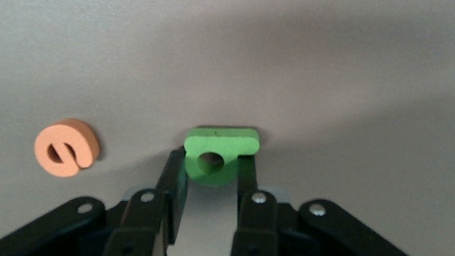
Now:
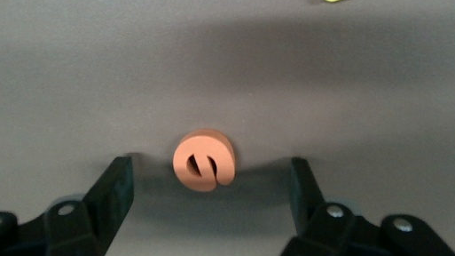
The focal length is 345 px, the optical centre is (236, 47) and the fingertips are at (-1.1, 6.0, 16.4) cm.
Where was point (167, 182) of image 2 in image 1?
[32, 171]
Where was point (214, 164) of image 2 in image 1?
[72, 150]
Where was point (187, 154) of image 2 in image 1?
[46, 143]
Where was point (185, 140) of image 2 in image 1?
[43, 130]
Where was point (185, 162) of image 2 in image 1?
[46, 151]
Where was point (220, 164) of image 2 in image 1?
[77, 149]
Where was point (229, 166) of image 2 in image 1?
[85, 150]
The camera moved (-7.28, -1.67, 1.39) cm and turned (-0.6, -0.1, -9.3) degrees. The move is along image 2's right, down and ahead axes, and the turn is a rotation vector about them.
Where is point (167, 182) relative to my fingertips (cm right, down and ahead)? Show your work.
In image 1: (32, 171)
Lens distortion: small
With the camera's turn undone = (32, 171) rotated by (0.6, 0.1, 9.3) degrees = (16, 132)
Disparity in x = 16 - 167 = -151 px
Pixels from centre = 16 - 236 = -220 px
Depth = (focal length * move right - pixels from centre * move ahead) / disparity = (345 * (-7.28) - (-220) * 1.39) / (-151) = (-2511.6 - (-305.8)) / (-151) = -2205.8 / (-151) = 14.6 cm
Right of the camera = (x - centre x) * depth / focal length = (167 - 236) * 14.6 / 345 = -2.9 cm
Down from the camera = (y - centre y) * depth / focal length = (182 - 47) * 14.6 / 345 = 5.7 cm
From the fingertips = (right, down, depth) - fingertips = (-2.9, 5.7, 14.6) - (-1.1, 6.0, 16.4) = (-1.8, -0.3, -1.8) cm
Would the fingertips close on that exact spot? yes
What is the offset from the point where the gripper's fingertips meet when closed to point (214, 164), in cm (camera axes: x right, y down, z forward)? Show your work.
In image 1: (72, 150)
Lens distortion: small
With the camera's turn undone = (72, 150) rotated by (0.6, 0.1, 9.3) degrees = (59, 118)
Disparity in x = 59 - 214 = -155 px
Pixels from centre = 59 - 236 = -177 px
Depth = (focal length * move right - pixels from centre * move ahead) / disparity = (345 * (-7.28) - (-177) * 1.39) / (-155) = (-2511.6 - (-246.03)) / (-155) = -2265.57 / (-155) = 14.6 cm
Right of the camera = (x - centre x) * depth / focal length = (214 - 236) * 14.6 / 345 = -0.9 cm
Down from the camera = (y - centre y) * depth / focal length = (164 - 47) * 14.6 / 345 = 5.0 cm
From the fingertips = (right, down, depth) - fingertips = (-0.9, 5.0, 14.6) - (-1.1, 6.0, 16.4) = (0.2, -1.0, -1.8) cm
Would the fingertips close on that exact spot? maybe
